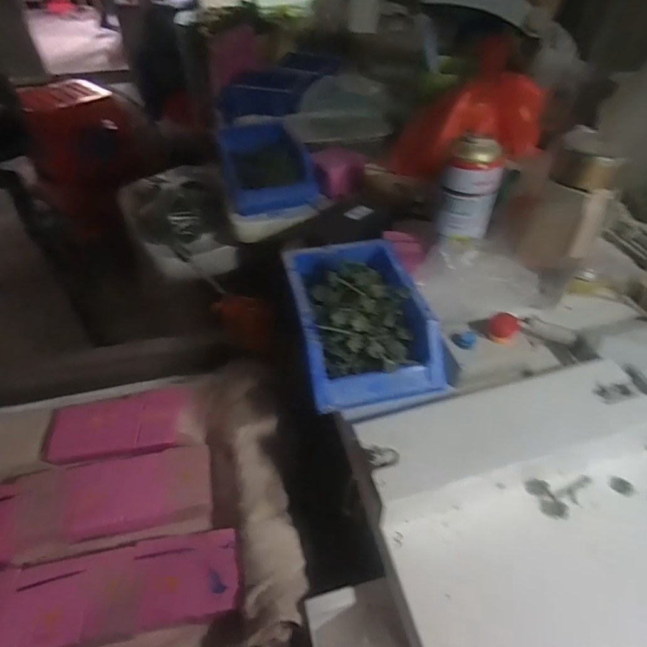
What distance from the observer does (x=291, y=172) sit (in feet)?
2.092

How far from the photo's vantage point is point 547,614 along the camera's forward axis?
0.497 meters

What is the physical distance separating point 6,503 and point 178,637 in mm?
223

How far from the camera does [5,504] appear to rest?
0.445 metres

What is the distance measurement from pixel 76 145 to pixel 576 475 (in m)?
1.560

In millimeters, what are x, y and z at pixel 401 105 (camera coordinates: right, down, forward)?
(145, -404, 818)

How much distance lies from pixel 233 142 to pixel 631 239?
566 millimetres

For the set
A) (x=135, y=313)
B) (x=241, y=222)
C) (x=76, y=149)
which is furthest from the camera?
(x=76, y=149)

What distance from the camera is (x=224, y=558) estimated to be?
0.401 m

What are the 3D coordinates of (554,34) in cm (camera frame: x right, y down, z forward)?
(43.0, -53.8, 82.1)

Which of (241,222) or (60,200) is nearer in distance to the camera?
(241,222)

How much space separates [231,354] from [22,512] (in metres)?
0.275

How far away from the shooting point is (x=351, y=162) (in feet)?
2.197

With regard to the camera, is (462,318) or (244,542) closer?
(244,542)

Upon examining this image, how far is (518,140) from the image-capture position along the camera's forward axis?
2.143ft

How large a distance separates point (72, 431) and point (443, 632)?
1.437 ft

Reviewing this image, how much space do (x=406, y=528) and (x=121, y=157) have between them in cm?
153.5

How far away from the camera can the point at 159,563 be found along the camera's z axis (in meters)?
0.402

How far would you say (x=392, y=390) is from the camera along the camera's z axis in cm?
40.0

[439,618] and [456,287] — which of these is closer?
[439,618]

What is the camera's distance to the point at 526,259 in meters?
0.537

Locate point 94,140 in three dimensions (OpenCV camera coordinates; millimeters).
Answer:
(-728, -581, 1403)

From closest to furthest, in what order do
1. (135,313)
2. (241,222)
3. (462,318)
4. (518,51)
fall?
(462,318), (241,222), (518,51), (135,313)
